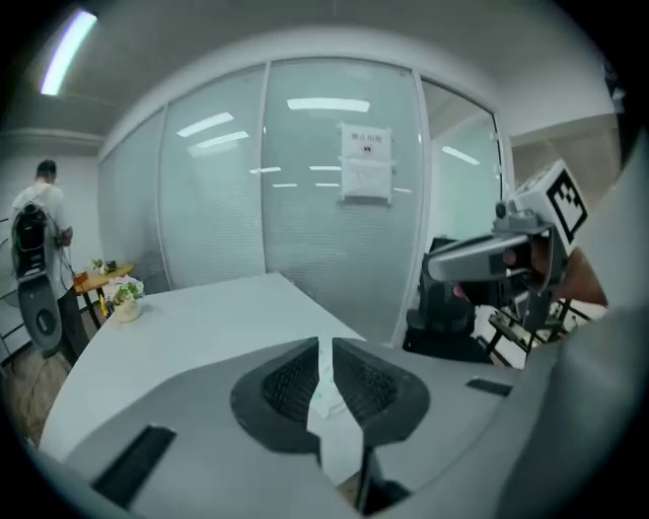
Input: distance the notice at column 364, row 163 and the point at column 345, row 299
[centimetres] A rough figure will do.
Output: around 95 cm
Input: quick q: the notice at column 364, row 163 under 200 cm from the cam?
Output: yes
Input: Compute the depth of the point at column 434, row 212 in camera coordinates. [centimetres] A rough figure will do.
Output: around 99 cm
Input: Compute the depth of the point at column 234, row 325 in camera coordinates. [centimetres] A rough figure will do.
Output: around 48 cm
Input: What is the distance between the camera and the point at column 455, row 346? [centimetres] A rough figure will do.
Output: around 70 cm
